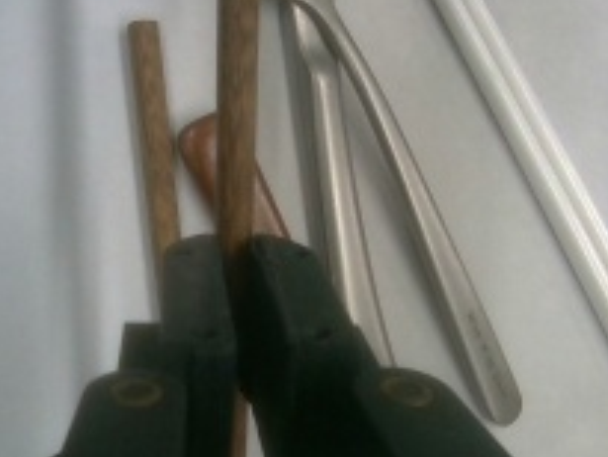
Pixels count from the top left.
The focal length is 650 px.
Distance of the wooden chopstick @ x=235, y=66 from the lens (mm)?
90 millimeters
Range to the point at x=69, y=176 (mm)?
145 millimeters
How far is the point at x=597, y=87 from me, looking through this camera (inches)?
8.7 inches
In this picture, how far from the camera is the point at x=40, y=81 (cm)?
14.2 centimeters
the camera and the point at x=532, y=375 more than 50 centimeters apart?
no
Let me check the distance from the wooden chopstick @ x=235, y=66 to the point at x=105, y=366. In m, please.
0.089 meters
